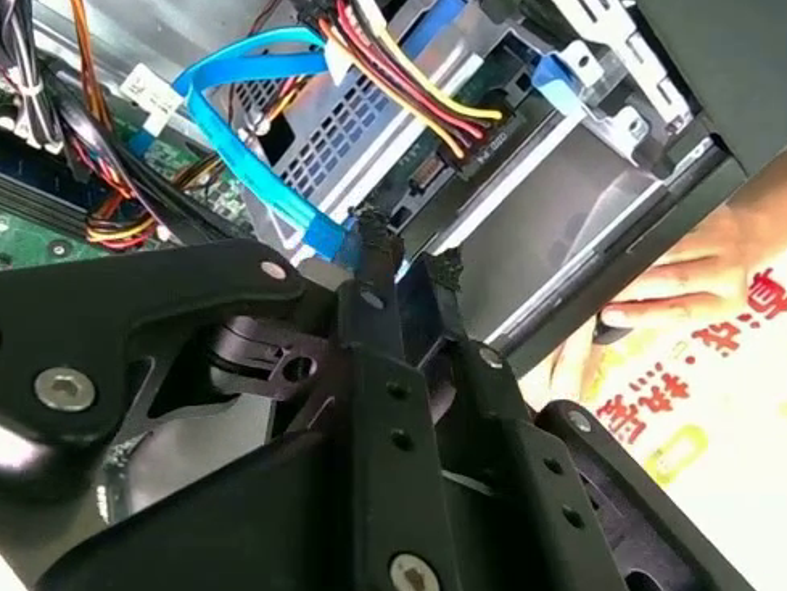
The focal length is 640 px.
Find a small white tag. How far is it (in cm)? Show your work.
Location: (145, 89)
Edge pixels: (129, 74), (168, 117)
Span in pixels = √((168 - 129)² + (117 - 74)²) = 58 px
Physical span ≈ 2.2 cm
Depth = focal length · physical span / span in pixels = 640 · 2.2 / 58 = 24.3 cm
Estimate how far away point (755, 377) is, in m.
0.628
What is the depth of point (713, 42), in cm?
17.5
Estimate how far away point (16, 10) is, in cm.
19.1
